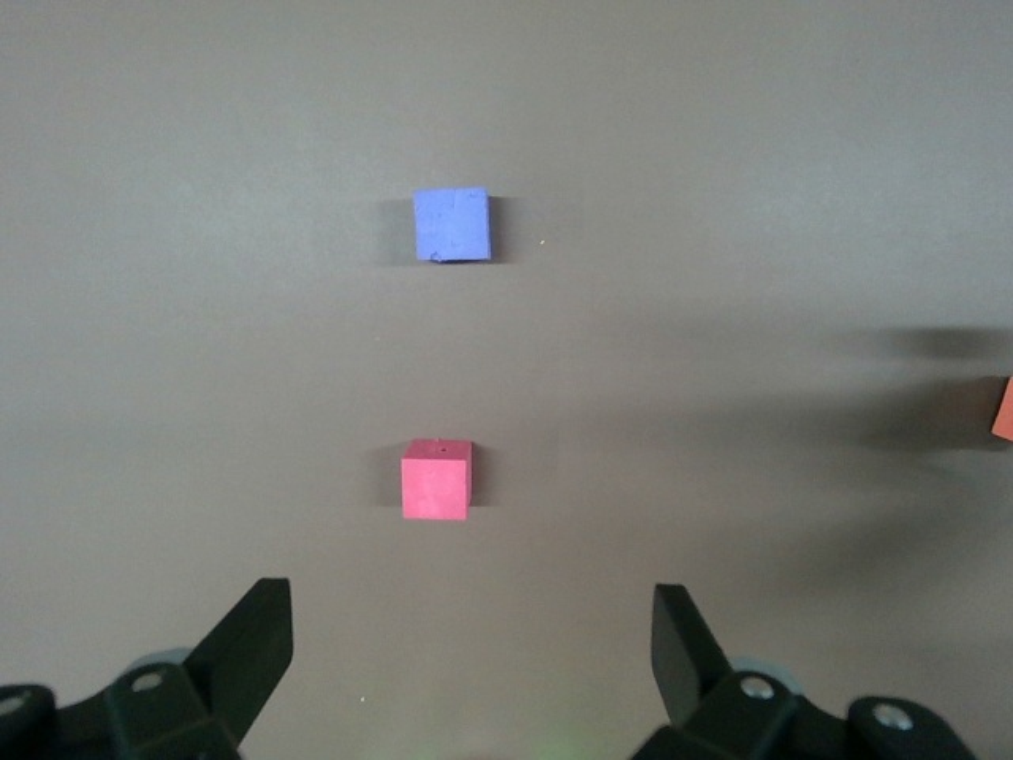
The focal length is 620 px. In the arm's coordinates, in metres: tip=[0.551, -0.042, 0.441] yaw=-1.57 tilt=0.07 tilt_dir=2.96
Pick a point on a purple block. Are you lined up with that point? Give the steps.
Purple block: pixel (451, 214)
Going straight down, the gripper lands at: (507, 377)
Offset right in the image ≈ -0.042 m
Offset up in the image ≈ 0.149 m
Image right, in the arm's axes = (cos(yaw), sin(yaw)) = (cos(-1.57), sin(-1.57)) = (0.001, -1.000)
Image up, in the arm's axes = (-sin(yaw), cos(yaw)) = (1.000, 0.001)
Move = offset right × image right + offset up × image up = -0.042 × (0.001, -1.000) + 0.149 × (1.000, 0.001) = (0.149, 0.042) m
Goal = tip + move = (0.551, -0.042) + (0.149, 0.042) = (0.700, 0.000) m
Length of the move = √(0.149² + 0.042²) = 0.155 m
Lined up (within 0.02 m)? 0.155 ≥ 0.02, so no
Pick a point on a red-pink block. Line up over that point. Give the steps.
Red-pink block: pixel (434, 463)
Going straight down, the gripper lands at: (507, 377)
Offset right in the image ≈ -0.067 m
Offset up in the image ≈ -0.069 m
Image right, in the arm's axes = (cos(yaw), sin(yaw)) = (cos(-1.57), sin(-1.57)) = (0.001, -1.000)
Image up, in the arm's axes = (-sin(yaw), cos(yaw)) = (1.000, 0.001)
Move = offset right × image right + offset up × image up = -0.067 × (0.001, -1.000) + (-0.069) × (1.000, 0.001) = (-0.069, 0.067) m
Goal = tip + move = (0.551, -0.042) + (-0.069, 0.067) = (0.482, 0.025) m
Length of the move = √((-0.069)² + 0.067²) = 0.096 m
Lined up to begin with (within 0.02 m)? 0.096 ≥ 0.02, so no
